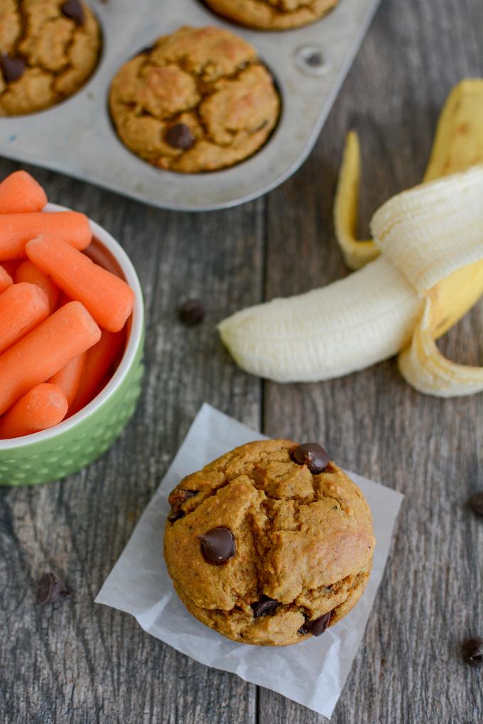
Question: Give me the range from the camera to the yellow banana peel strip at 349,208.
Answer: Depth: 43.2 cm.

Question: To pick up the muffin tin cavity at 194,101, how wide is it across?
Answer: I'd say 6.7 cm.

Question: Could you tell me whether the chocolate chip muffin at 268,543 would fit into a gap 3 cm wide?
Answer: no

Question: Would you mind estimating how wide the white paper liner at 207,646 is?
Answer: Roughly 9.1 cm.

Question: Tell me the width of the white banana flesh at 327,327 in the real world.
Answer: It's about 3.4 cm across.

